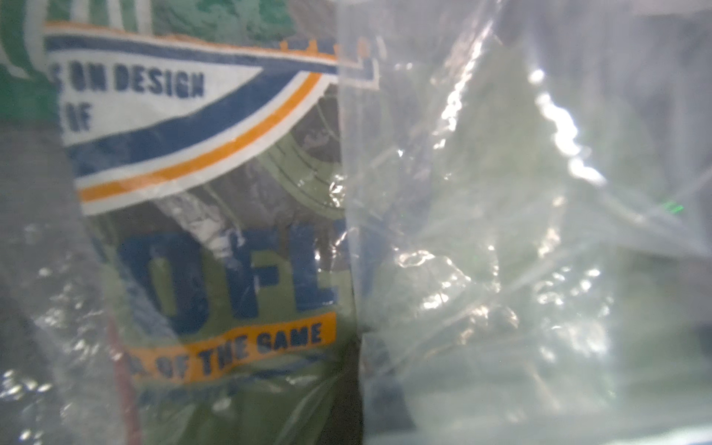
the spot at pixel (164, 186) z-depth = 68 mm
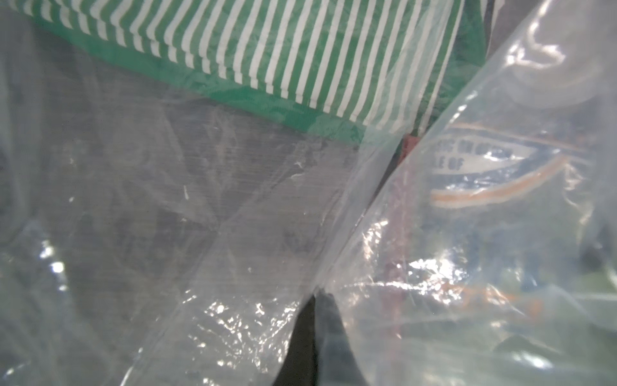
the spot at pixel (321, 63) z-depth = 146 mm
